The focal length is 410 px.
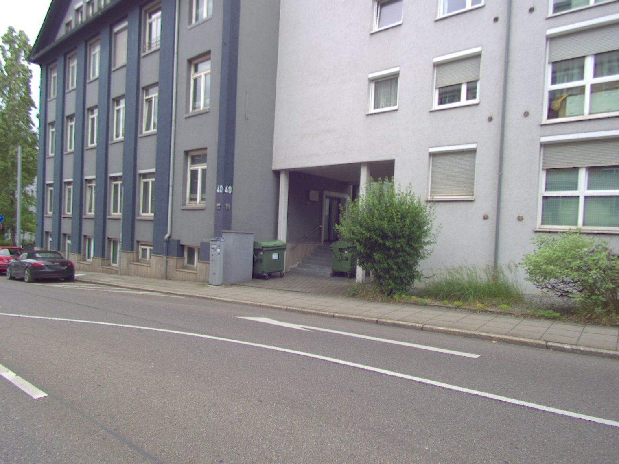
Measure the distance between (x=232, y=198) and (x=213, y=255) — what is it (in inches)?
93.4

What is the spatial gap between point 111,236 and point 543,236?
18786mm

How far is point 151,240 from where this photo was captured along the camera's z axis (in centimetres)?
1802

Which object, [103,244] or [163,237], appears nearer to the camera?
[163,237]

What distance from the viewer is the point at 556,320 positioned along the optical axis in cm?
842

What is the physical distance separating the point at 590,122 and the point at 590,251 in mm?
3956

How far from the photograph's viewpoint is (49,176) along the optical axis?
25610mm

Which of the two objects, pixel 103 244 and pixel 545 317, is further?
pixel 103 244

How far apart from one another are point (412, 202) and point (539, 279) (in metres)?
3.30

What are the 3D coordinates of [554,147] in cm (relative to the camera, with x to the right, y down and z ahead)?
(636, -215, 1106)

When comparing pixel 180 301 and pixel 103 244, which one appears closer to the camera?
pixel 180 301

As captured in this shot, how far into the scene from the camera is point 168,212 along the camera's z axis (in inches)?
667

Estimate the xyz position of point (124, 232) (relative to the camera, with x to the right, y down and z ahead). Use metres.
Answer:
(-8.99, -0.01, 19.16)

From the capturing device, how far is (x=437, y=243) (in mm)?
12674

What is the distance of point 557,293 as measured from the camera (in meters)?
10.8

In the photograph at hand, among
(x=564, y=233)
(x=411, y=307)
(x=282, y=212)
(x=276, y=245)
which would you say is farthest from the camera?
(x=282, y=212)

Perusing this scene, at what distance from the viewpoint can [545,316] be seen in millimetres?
8642

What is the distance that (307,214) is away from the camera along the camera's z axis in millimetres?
18994

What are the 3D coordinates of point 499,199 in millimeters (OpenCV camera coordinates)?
(5236, -882, 11616)

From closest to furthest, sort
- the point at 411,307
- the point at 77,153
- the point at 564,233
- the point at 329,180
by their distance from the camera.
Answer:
the point at 411,307, the point at 564,233, the point at 329,180, the point at 77,153

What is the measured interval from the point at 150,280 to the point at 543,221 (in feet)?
48.1

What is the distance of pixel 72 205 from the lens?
23.0 m

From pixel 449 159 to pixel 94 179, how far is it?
60.9 ft
